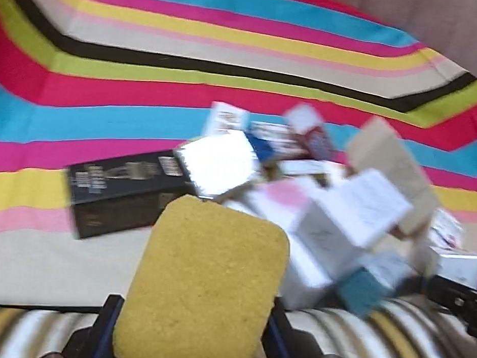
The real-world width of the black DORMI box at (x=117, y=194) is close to 0.050 meters.
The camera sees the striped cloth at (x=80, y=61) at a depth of 0.353 meters.
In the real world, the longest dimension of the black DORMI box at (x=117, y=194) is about 0.078 meters.
